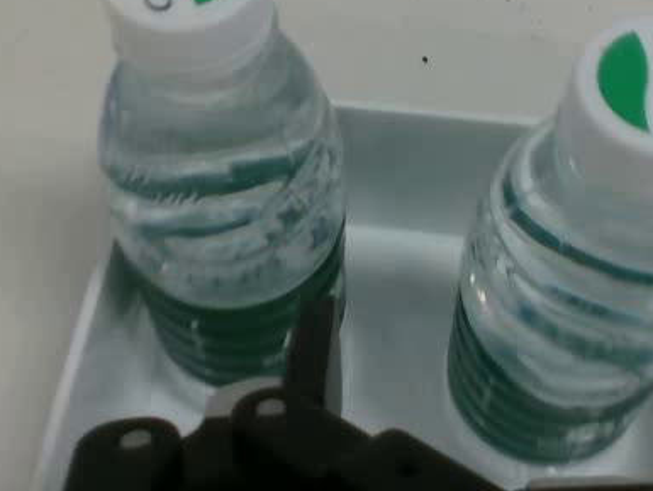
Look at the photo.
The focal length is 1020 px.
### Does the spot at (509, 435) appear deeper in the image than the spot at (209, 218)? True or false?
true

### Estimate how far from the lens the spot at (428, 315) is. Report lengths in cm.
approximately 34.8 cm

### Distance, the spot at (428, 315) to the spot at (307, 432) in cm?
approximately 22.0 cm

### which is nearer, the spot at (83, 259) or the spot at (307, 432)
the spot at (307, 432)

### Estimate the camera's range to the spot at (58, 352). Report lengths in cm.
approximately 35.3 cm

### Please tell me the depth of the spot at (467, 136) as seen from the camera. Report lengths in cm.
approximately 30.4 cm

